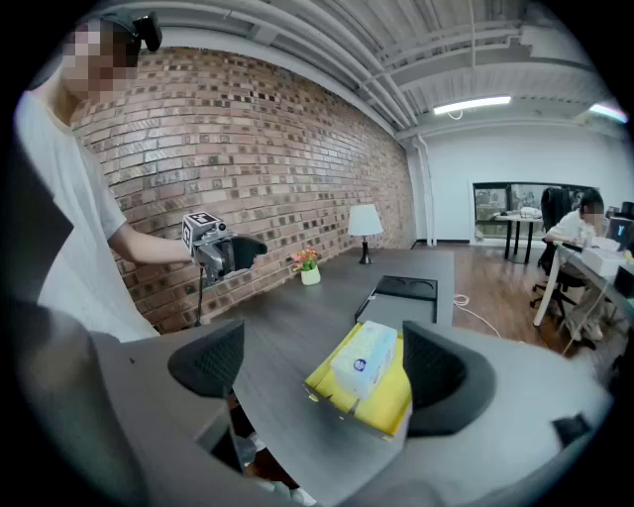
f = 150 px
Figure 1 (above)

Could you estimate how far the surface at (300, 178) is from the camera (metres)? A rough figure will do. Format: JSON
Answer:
{"result_m": 0.9}
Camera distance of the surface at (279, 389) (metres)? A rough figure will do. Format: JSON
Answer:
{"result_m": 0.3}
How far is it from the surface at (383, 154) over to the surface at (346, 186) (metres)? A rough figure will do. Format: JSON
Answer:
{"result_m": 1.3}
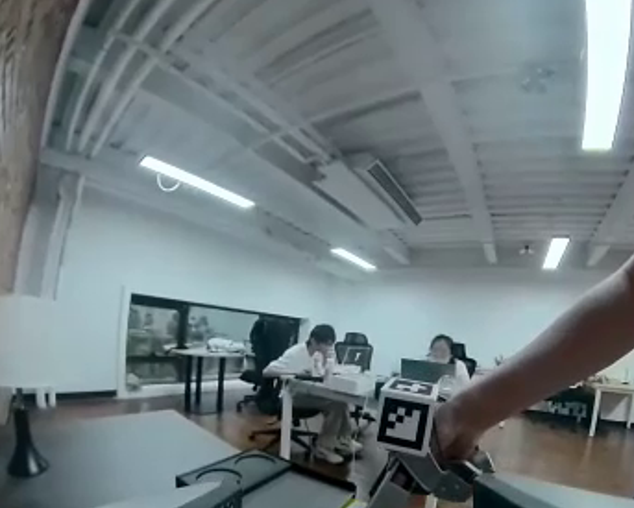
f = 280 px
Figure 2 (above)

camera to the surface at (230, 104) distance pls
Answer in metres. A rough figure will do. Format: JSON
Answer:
{"result_m": 2.1}
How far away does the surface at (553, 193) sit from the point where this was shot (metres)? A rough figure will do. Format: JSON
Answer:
{"result_m": 2.5}
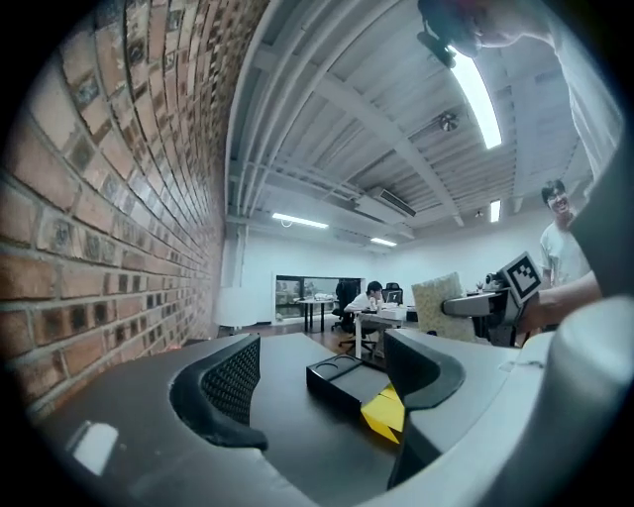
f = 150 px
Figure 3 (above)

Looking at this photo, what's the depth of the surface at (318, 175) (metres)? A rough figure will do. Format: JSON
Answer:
{"result_m": 2.3}
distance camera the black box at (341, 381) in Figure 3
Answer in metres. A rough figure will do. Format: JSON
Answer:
{"result_m": 0.4}
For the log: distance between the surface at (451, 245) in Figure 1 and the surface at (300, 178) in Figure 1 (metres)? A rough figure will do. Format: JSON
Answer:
{"result_m": 3.5}
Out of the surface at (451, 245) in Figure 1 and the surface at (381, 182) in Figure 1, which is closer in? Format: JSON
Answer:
{"result": "surface at (381, 182) in Figure 1"}
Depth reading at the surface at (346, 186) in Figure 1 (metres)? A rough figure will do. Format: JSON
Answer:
{"result_m": 1.3}
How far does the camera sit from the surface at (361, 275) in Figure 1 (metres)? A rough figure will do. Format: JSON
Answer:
{"result_m": 0.8}
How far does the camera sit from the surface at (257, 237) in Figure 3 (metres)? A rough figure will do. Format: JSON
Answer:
{"result_m": 3.7}
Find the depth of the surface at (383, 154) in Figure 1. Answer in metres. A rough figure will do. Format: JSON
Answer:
{"result_m": 1.9}
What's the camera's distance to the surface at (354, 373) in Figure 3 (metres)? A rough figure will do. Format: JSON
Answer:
{"result_m": 0.5}
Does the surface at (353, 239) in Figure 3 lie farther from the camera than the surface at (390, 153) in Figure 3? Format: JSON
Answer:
{"result": true}
